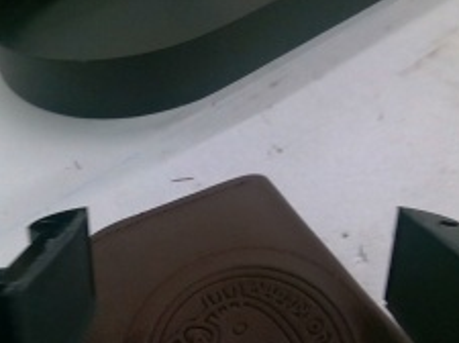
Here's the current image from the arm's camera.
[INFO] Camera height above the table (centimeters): 13.1
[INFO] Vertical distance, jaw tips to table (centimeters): 3.2
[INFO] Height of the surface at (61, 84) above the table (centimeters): 1.9
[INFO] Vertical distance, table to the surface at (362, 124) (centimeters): 0.0
